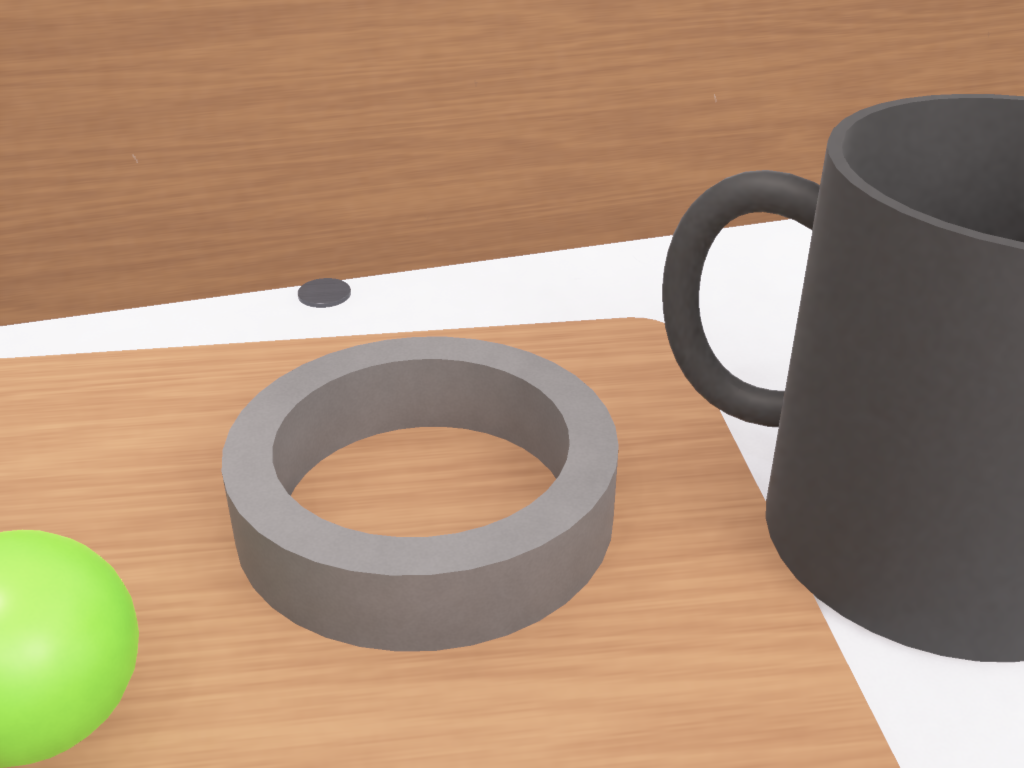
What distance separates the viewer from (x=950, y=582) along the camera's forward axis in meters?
0.237

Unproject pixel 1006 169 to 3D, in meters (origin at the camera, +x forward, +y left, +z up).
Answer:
(0.270, -0.124, 0.054)

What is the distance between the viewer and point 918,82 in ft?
2.611

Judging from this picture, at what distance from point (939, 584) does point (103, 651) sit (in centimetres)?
17.6

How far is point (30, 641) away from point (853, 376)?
0.173 m

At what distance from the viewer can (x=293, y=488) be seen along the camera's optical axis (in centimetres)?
29.8

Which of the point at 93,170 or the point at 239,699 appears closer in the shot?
the point at 239,699

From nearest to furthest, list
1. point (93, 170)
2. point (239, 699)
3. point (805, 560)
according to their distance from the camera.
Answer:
point (239, 699) → point (805, 560) → point (93, 170)

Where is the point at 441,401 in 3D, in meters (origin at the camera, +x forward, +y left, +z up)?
(0.318, 0.021, -0.005)

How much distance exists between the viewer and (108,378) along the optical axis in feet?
1.131

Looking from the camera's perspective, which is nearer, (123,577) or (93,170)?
(123,577)

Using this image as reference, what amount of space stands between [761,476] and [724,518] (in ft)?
0.083

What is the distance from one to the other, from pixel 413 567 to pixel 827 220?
0.385ft

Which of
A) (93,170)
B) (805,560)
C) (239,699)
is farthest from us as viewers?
(93,170)

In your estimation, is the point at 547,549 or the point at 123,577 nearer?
the point at 547,549

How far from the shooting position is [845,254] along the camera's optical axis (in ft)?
0.739

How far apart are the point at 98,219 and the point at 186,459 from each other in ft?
1.376

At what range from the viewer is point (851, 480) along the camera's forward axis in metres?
0.242

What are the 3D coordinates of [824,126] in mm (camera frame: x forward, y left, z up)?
(793, -229, 189)

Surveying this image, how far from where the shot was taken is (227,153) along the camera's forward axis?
2.217 ft

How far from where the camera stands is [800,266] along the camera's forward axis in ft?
1.359

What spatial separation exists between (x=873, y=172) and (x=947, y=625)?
4.28 inches

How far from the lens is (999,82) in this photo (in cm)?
81.7
